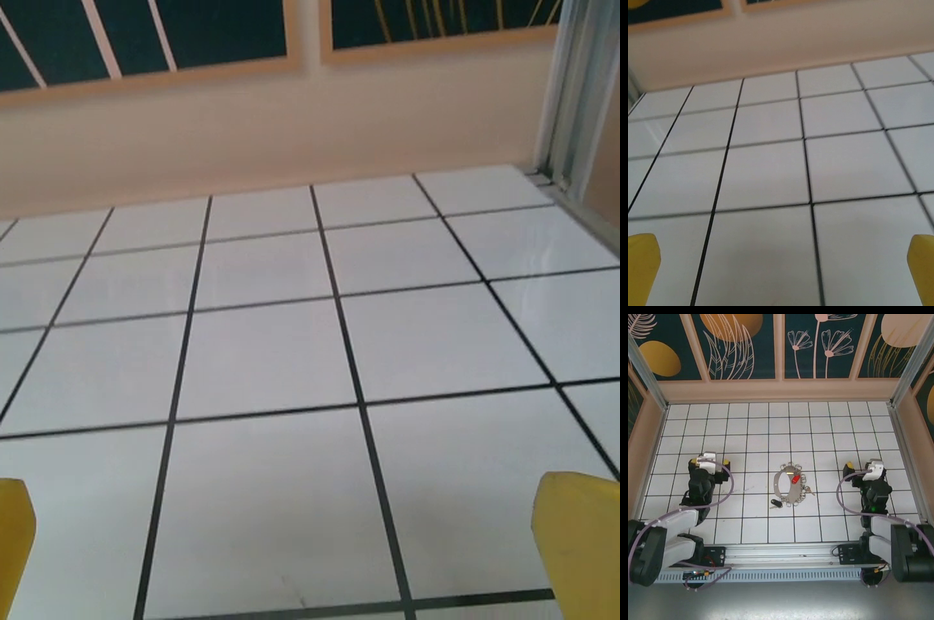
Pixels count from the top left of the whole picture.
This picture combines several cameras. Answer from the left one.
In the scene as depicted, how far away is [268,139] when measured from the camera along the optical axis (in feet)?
1.702

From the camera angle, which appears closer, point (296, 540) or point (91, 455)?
point (296, 540)

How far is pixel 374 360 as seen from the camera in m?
0.293

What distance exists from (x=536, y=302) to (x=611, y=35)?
0.296 meters

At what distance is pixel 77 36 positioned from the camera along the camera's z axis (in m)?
0.451

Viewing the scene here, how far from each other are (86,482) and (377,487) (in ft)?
0.449

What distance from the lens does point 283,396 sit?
275 mm

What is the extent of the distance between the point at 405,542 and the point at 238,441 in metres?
0.091

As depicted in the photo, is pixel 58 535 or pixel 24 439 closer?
pixel 58 535

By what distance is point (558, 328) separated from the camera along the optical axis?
12.10 inches

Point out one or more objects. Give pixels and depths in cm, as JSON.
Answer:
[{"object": "beige back wall", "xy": [245, 129], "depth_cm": 51.2}]

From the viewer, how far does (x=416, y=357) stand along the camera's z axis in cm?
29.4

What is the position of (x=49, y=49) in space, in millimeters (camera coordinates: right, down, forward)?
(-241, -242, 455)

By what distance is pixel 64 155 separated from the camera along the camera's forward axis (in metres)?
0.508

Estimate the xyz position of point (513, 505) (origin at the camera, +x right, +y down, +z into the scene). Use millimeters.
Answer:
(84, 81, 216)

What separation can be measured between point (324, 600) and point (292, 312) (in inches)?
7.25

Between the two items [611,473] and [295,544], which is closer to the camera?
[295,544]

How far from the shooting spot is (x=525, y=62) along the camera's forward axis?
50.3 centimetres
